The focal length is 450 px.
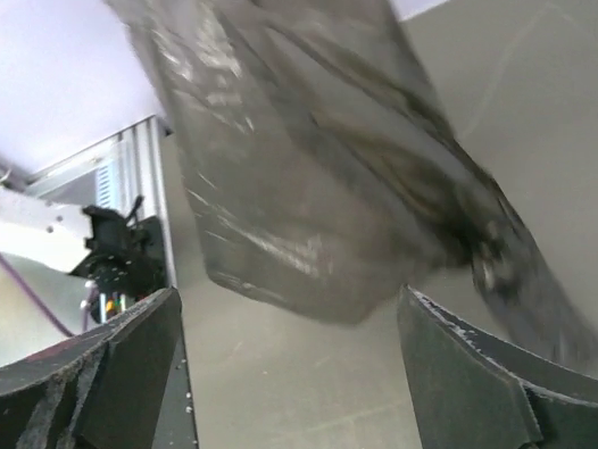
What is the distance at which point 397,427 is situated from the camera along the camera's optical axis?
0.457 meters

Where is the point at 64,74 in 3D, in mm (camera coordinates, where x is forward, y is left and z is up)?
(684, 360, 230)

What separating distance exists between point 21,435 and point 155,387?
0.062 meters

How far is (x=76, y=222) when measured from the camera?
1.660ft

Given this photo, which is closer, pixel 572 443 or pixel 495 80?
pixel 572 443

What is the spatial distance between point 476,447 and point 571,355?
413 mm

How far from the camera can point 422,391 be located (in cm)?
12.0

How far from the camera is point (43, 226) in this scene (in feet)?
1.547

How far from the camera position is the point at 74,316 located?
664mm

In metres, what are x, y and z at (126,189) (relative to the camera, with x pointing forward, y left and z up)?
(0.740, 0.286, 0.058)

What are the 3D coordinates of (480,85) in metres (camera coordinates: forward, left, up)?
(0.592, -0.240, 0.184)

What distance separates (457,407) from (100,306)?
0.654 metres

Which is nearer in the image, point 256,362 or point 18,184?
point 256,362

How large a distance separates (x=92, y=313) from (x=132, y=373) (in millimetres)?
619

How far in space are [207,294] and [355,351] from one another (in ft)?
0.718

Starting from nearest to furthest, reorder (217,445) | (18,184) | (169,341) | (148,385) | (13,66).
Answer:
(148,385) < (169,341) < (217,445) < (13,66) < (18,184)

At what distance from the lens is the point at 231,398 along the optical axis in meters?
0.532

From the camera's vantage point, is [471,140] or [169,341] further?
[471,140]

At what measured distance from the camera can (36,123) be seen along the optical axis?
0.745 meters

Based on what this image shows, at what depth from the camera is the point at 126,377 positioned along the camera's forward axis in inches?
3.96

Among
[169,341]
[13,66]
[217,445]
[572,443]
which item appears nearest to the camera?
[572,443]

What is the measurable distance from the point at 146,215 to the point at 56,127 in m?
0.241

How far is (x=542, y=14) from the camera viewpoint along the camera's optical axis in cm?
60.7
